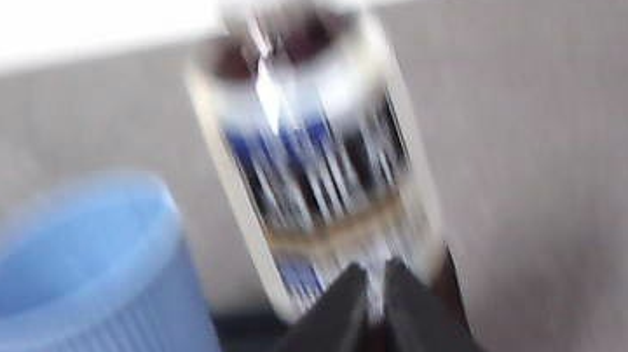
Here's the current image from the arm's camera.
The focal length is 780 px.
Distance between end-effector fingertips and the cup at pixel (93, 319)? 16.5 centimeters away.
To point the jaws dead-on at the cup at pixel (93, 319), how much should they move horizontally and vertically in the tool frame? The gripper should go 9.1 centimeters left and 8.7 centimeters down.
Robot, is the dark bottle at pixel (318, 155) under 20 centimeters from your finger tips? yes
